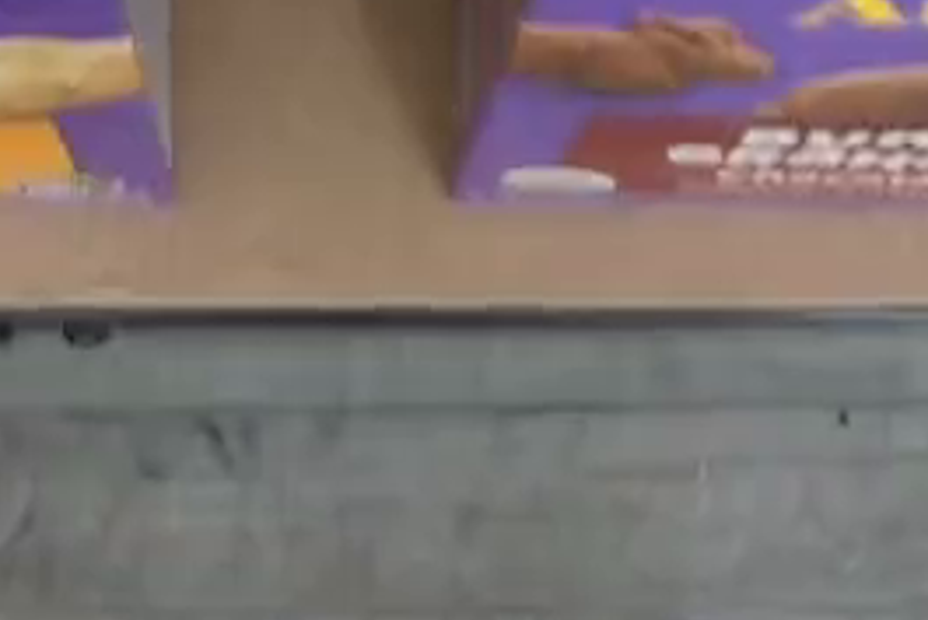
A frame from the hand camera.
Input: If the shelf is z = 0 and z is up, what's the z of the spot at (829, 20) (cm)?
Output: 13.8
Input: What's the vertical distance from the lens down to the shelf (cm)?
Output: 42.8
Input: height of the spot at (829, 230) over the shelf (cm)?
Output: 0.0
